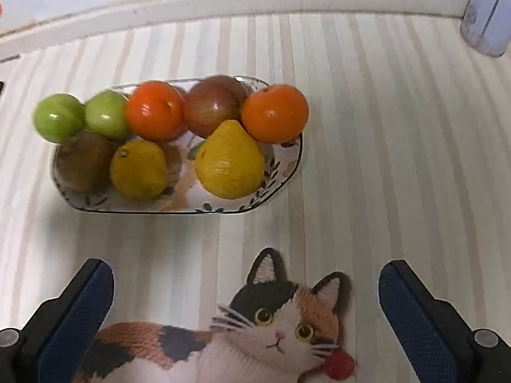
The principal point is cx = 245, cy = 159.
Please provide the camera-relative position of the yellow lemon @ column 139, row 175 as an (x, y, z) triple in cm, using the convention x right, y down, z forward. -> (-9.5, 0.9, 31.3)
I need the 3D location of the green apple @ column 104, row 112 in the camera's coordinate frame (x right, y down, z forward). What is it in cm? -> (-14.8, -5.5, 35.4)
